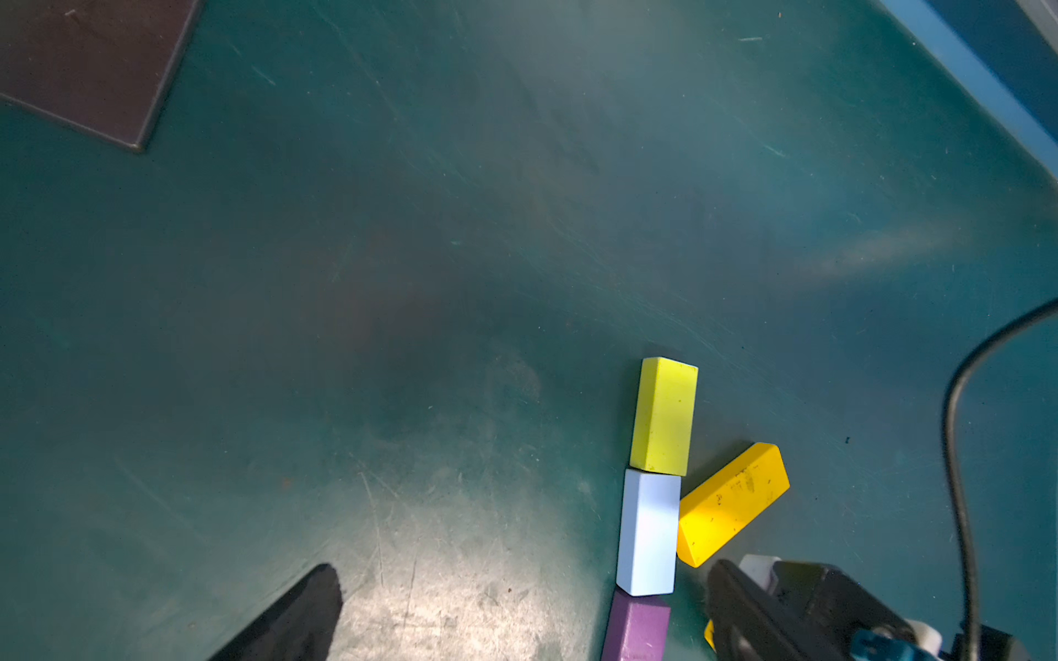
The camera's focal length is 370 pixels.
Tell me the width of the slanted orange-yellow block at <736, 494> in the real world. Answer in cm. 3.5cm
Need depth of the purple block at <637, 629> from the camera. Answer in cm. 19.2cm
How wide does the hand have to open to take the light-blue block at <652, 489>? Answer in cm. 3.2cm
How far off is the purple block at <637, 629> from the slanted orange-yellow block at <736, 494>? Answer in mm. 95mm
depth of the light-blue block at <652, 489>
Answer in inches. 7.8in
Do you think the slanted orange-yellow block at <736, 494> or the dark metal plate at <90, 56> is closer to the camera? the dark metal plate
